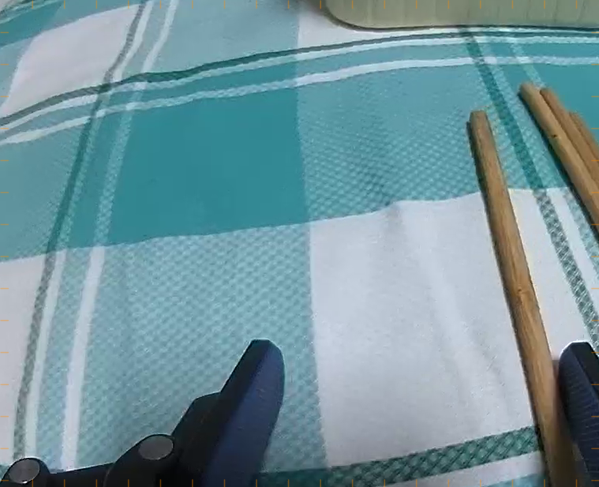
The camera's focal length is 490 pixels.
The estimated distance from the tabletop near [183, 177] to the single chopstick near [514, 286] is 11.6 cm.
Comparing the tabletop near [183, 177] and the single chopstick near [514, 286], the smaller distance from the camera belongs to the single chopstick.
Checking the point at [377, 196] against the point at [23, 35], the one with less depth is the point at [377, 196].
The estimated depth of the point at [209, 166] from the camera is 17.1 cm.
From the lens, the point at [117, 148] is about 18.6 cm away.
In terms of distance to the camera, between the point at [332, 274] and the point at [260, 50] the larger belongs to the point at [260, 50].
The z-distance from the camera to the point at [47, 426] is 12.5 cm.
